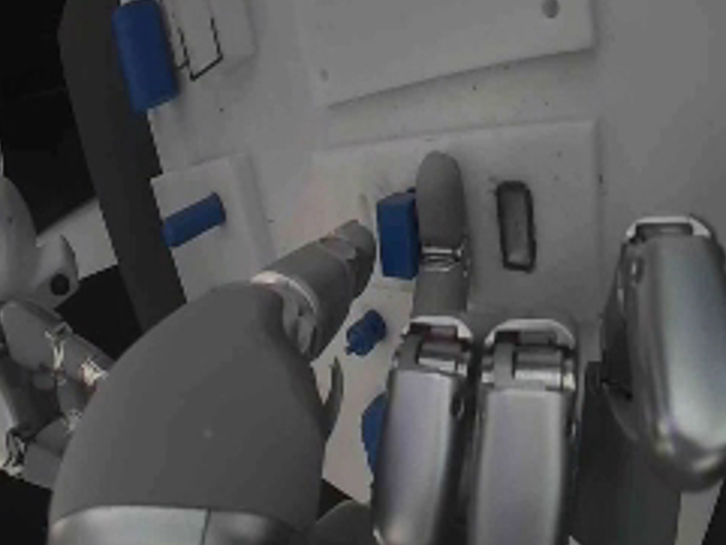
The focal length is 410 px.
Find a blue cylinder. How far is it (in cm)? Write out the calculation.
Pixel: (143, 52)
Endpoints: (132, 0), (155, 102)
Size in pixels = sqrt((155 - 132)**2 + (102 - 0)**2) = 105 px
True size ~ 5.7 cm
Depth = focal length * true size / size in pixels = 410 * 5.7 / 105 = 22.3 cm
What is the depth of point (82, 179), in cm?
138.1
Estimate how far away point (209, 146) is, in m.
0.252
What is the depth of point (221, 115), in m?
0.230
